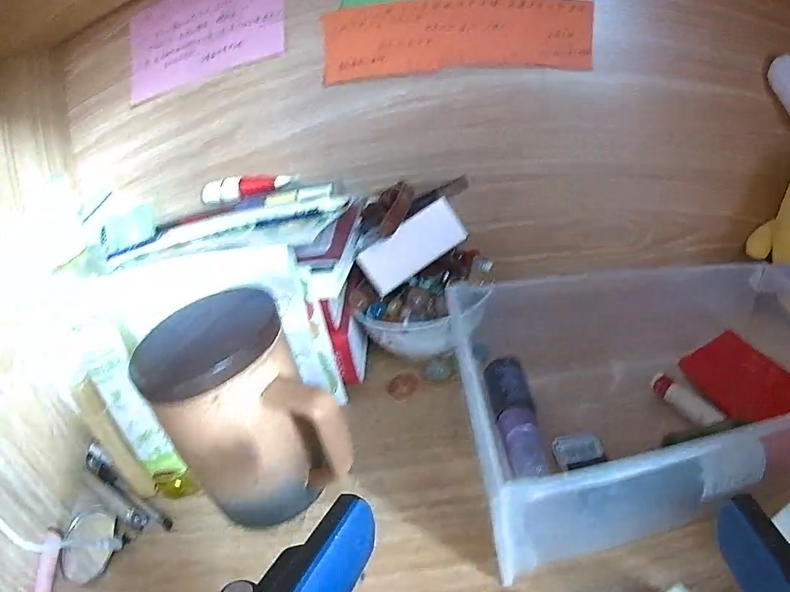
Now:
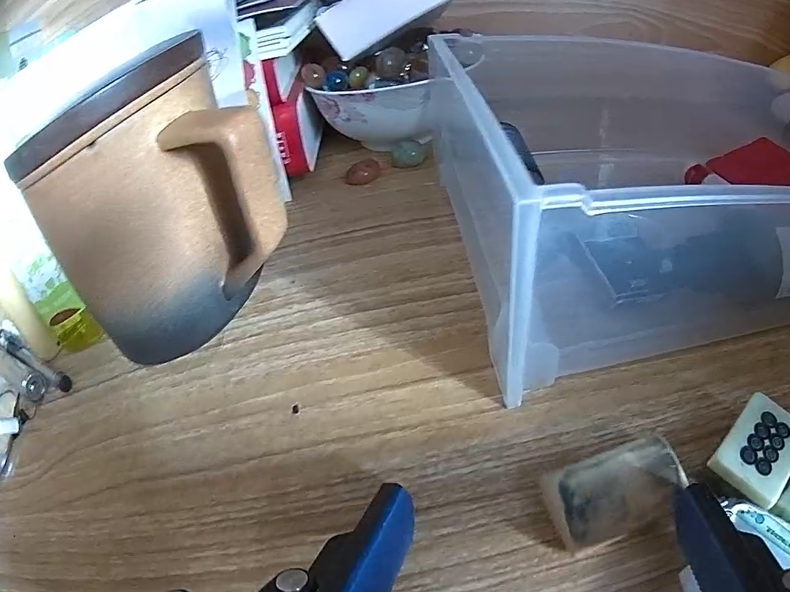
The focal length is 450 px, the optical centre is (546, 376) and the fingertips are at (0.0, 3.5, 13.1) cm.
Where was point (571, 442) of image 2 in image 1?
out of view
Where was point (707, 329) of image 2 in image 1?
[645, 529]
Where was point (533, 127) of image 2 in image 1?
[533, 355]
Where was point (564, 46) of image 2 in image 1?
[555, 286]
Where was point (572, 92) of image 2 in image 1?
[563, 323]
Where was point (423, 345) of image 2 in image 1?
[449, 538]
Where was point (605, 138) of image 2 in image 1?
[593, 354]
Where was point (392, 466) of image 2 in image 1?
out of view
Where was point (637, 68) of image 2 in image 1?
[614, 296]
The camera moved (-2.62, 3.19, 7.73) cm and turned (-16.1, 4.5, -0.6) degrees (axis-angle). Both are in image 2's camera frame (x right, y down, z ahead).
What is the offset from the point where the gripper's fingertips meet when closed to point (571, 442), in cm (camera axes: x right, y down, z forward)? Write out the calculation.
Match in image 1: out of view, so can't triangulate
Depth ≈ 14.0 cm
Right of the camera = (x − centre x) × depth / focal length = (571 − 546) × 14.0 / 450 = 0.8 cm
Down from the camera = (y − centre y) × depth / focal length = (442 − 376) × 14.0 / 450 = 2.1 cm
From the fingertips = (right, down, depth) − fingertips = (0.8, 2.1, 14.0) − (0.0, 3.5, 13.1) = (0.8, -1.4, 0.9) cm
Between the fingers? maybe
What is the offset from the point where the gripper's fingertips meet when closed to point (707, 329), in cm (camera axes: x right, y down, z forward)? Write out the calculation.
Match in image 1: (645, 529)
Lens distortion: small
With the camera's turn undone = (645, 529) rotated by (16.1, -4.5, 0.6) degrees = (603, 397)
Parallax in x = 603 − 707 = -104 px
Pixels from centre = 603 − 546 = 57 px
Depth = (focal length × move right − pixels from centre × move ahead) / parallax = (450 × (-2.62) − 57 × 7.73) / (-104) = (-1179 − 440.61) / (-104) = -1619.61 / (-104) = 15.6 cm
Right of the camera ≈ 5.9 cm
Down from the camera ≈ -1.7 cm
From the fingertips = (right, down, depth) − fingertips = (5.9, -1.7, 15.6) − (0.0, 3.5, 13.1) = (5.9, -5.2, 2.5) cm
Between the fingers? no
